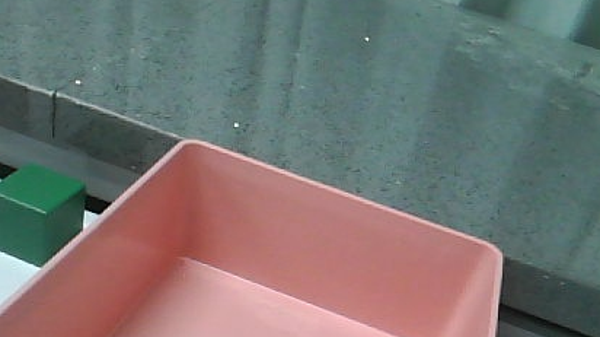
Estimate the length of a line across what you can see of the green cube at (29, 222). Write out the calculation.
Actual size: about 6.7 cm
Edges: (16, 255), (50, 170)
Size in pixels = sqrt((50 - 16)^2 + (255 - 170)^2) = 92 px
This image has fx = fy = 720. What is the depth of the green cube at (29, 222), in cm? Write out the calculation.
Depth = focal length * actual size / size in pixels = 720 * 6.7 / 92 = 52.4 cm
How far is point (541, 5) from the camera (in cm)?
106.2
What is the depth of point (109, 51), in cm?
62.9
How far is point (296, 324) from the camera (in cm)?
52.9
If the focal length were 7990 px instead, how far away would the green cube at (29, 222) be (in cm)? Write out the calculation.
Depth = focal length * actual size / size in pixels = 7990 * 6.7 / 92 = 581.9 cm
